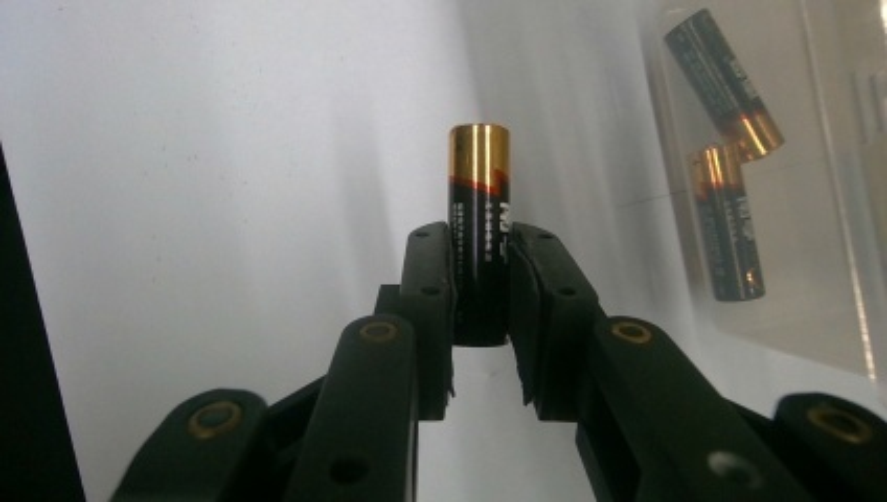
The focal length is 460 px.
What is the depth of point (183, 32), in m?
0.161
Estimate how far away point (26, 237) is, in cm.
15.7
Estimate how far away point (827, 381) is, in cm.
18.1
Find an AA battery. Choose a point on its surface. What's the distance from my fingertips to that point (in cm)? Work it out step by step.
Where the fingertips would meet: at (478, 277), depth: about 11.2 cm
AA battery: at (478, 141), depth: about 8.6 cm
Ahead = object depth - fingertip depth = 8.6 - 11.2 = -2.6 cm
Right of the fingertips: about -0.2 cm
Down from the fingertips: about -2.7 cm
Total distance = sqrt(ahead^2 + right^2 + down^2) = sqrt((-2.6)^2 + (-0.2)^2 + (-2.7)^2) = 3.8 cm
